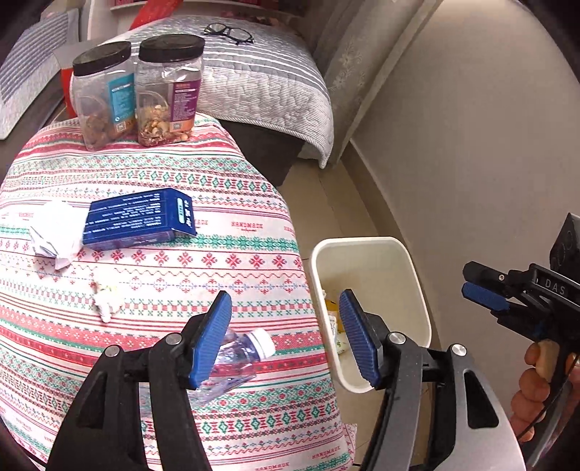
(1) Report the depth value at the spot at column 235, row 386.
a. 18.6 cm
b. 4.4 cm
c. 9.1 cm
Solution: a. 18.6 cm
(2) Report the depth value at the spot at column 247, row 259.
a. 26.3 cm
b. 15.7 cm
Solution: a. 26.3 cm
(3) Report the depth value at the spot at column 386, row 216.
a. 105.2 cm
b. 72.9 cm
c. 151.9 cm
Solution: b. 72.9 cm
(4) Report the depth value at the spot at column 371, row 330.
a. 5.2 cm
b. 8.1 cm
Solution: b. 8.1 cm
